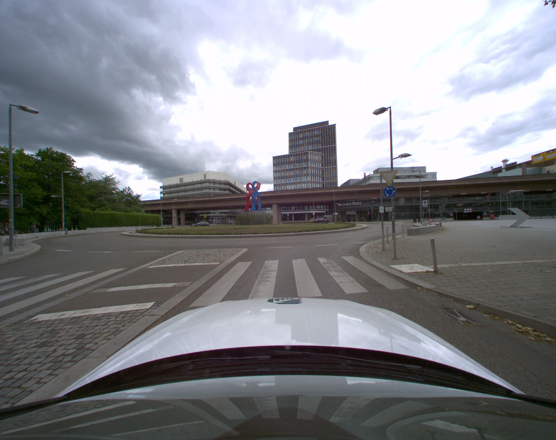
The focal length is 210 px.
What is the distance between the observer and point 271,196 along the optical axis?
78.1 metres

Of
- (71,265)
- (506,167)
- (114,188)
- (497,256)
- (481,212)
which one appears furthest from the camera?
(506,167)

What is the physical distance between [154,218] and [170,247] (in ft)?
210

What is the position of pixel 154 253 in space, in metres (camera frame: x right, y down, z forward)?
(-6.17, 1.67, 10.60)

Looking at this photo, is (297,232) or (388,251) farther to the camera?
(297,232)

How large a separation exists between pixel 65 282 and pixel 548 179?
95.2 metres

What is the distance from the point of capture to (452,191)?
208 ft

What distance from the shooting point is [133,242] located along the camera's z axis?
1667cm

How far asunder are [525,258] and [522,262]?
1.07 m

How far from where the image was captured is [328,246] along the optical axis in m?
11.7

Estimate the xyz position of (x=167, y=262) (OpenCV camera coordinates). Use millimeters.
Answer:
(-4101, 1544, 7861)

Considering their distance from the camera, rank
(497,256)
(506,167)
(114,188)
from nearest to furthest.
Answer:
(497,256) → (114,188) → (506,167)

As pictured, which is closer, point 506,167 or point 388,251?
point 388,251

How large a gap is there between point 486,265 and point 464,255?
6.10ft

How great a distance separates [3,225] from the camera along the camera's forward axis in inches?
1388

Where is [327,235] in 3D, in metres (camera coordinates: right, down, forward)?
(4.48, 1.33, 18.63)

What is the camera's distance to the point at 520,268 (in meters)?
5.13

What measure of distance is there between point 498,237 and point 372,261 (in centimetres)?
993

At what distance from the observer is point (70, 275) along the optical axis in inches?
262

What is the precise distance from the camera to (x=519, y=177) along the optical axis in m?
56.1

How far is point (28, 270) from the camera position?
784 cm

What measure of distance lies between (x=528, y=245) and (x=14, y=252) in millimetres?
24949

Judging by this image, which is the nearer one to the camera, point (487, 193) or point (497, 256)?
point (497, 256)
